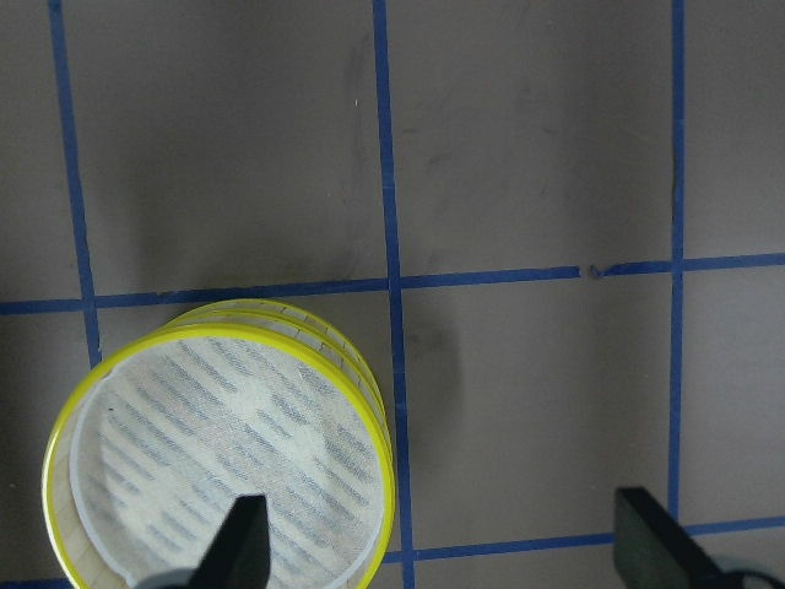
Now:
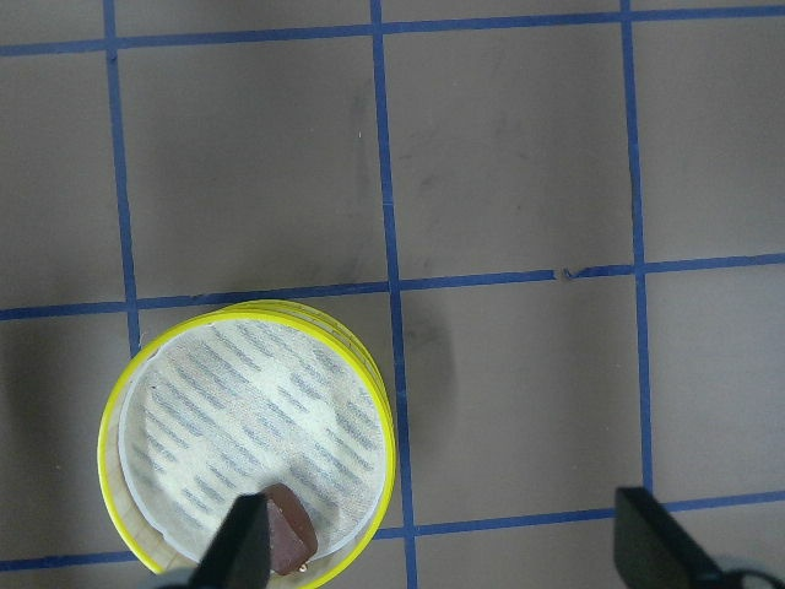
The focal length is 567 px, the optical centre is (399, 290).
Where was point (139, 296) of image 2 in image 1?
[97, 293]
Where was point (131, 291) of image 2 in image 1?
[88, 287]
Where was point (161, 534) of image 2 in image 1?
[123, 578]
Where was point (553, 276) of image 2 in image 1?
[578, 274]
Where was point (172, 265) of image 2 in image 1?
[134, 257]
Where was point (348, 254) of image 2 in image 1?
[342, 246]
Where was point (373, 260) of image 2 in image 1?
[370, 253]
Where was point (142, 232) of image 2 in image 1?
[98, 218]
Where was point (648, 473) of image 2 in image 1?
[674, 493]
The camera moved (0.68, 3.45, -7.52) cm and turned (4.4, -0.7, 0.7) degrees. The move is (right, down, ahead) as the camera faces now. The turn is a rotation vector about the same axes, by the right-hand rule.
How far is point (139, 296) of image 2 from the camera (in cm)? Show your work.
Same point in image 1: (97, 293)
Lens distortion: small
With the camera's turn undone = (97, 293) rotated by (-4.4, 0.7, -0.7) degrees = (105, 340)
Shift in y = 340 − 296 = 44 px
Pixels from centre = 340 − 290 = 50 px
Depth = (focal length × move down − pixels from centre × move ahead) / shift = (567 × 3.45 − 50 × (-7.52)) / 44 = (1956.15 − (-376)) / 44 = 2332.15 / 44 = 53.0 cm
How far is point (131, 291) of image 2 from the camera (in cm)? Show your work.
Same point in image 1: (88, 287)
Lens distortion: small
With the camera's turn undone = (88, 287) rotated by (-4.4, 0.7, -0.7) degrees = (96, 334)
Shift in y = 334 − 291 = 43 px
Pixels from centre = 334 − 290 = 44 px
Depth = (focal length × move down − pixels from centre × move ahead) / shift = (567 × 3.45 − 44 × (-7.52)) / 43 = (1956.15 − (-330.88)) / 43 = 2287.03 / 43 = 53.2 cm
